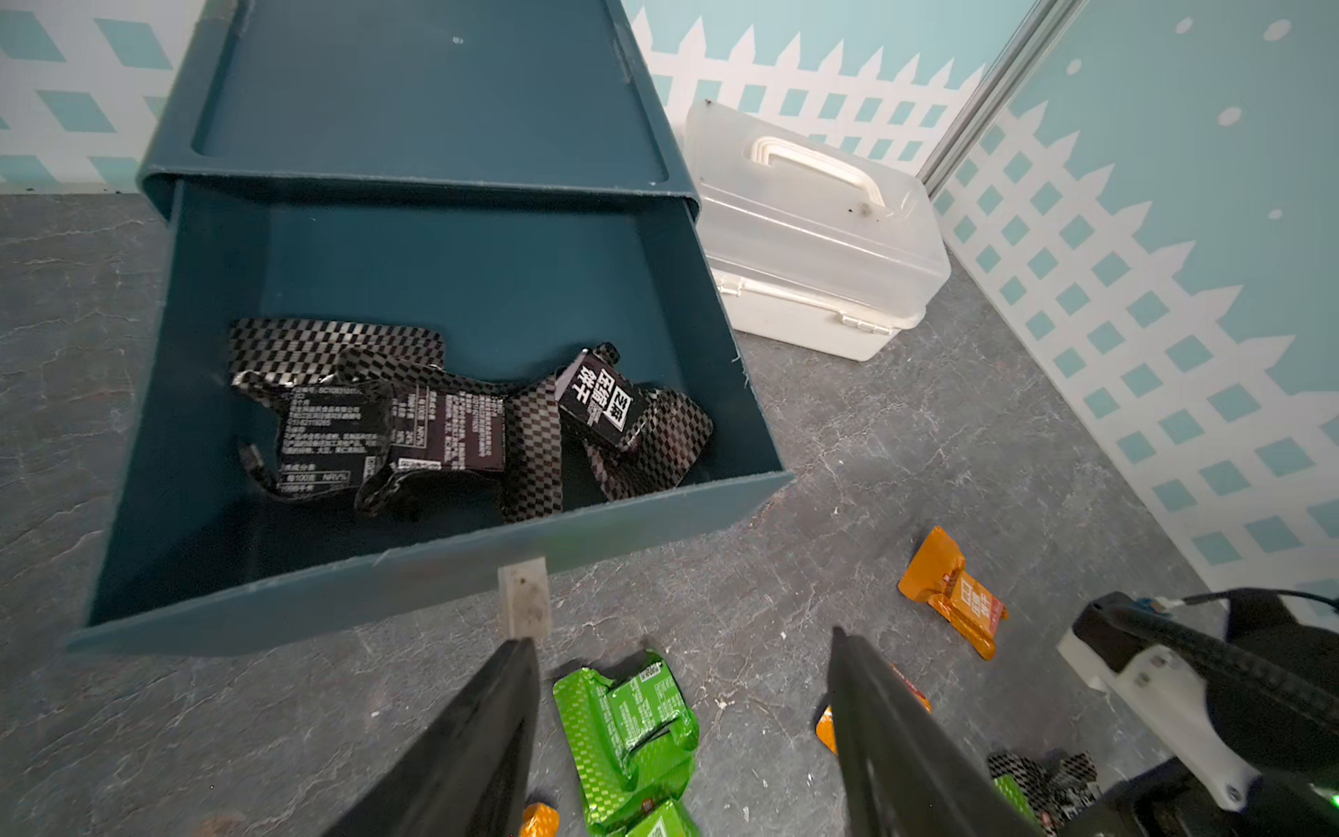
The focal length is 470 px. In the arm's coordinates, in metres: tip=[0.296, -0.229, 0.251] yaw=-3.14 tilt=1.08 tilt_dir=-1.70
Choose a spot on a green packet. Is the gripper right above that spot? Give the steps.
Green packet: at (630, 725)
Spot straight below the gripper: (583, 720)
Gap right in the image ≈ 0.028 m
Gap up in the image ≈ -0.002 m
Image right, in the arm's axes = (cos(yaw), sin(yaw)) = (cos(-3.14), sin(-3.14)) = (-1.000, -0.002)
Image up, in the arm's axes = (-sin(yaw), cos(yaw)) = (0.002, -1.000)
Move = gap right * image right + gap up * image up = 0.028 * (-1.000, -0.002) + (-0.002) * (0.002, -1.000) = (-0.028, 0.002) m
New position = tip + move = (0.296, -0.229) + (-0.028, 0.002) = (0.268, -0.227) m
Length of the move = sqrt((-0.028)^2 + 0.002^2) = 0.028 m
Lined up (within 0.02 m)? 0.028 >= 0.02, so no
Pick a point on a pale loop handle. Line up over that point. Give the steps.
Pale loop handle: at (769, 146)
Spot straight below the gripper: (583, 720)
Gap right in the image ≈ 0.112 m
Gap up in the image ≈ 0.406 m
Image right, in the arm's axes = (cos(yaw), sin(yaw)) = (cos(-3.14), sin(-3.14)) = (-1.000, -0.002)
Image up, in the arm's axes = (-sin(yaw), cos(yaw)) = (0.002, -1.000)
Move = gap right * image right + gap up * image up = 0.112 * (-1.000, -0.002) + 0.406 * (0.002, -1.000) = (-0.111, -0.406) m
New position = tip + move = (0.296, -0.229) + (-0.111, -0.406) = (0.185, -0.635) m
Length of the move = sqrt((-0.111)^2 + (-0.406)^2) = 0.421 m
Already lined up (within 0.02 m)? 0.421 >= 0.02, so no
